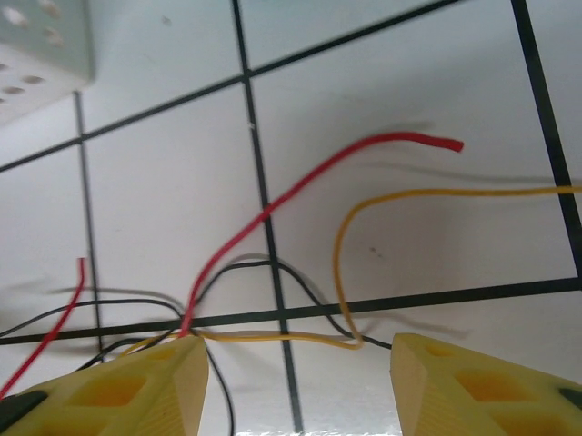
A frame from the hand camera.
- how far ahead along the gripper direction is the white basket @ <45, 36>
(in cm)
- ~11.3 cm.
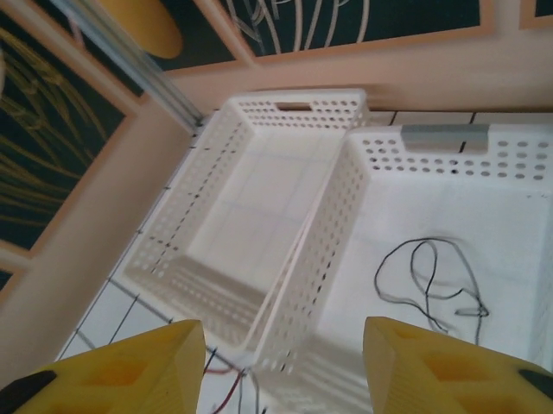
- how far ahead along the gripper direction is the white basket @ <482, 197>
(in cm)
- ~25.8 cm.
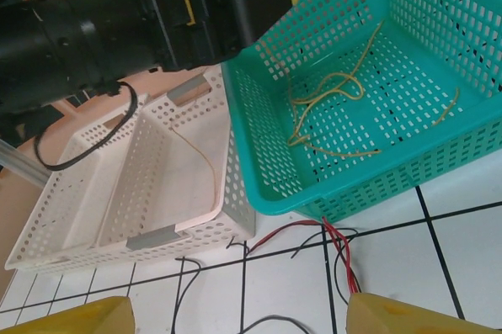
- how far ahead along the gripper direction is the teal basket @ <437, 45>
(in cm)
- ~34.7 cm.
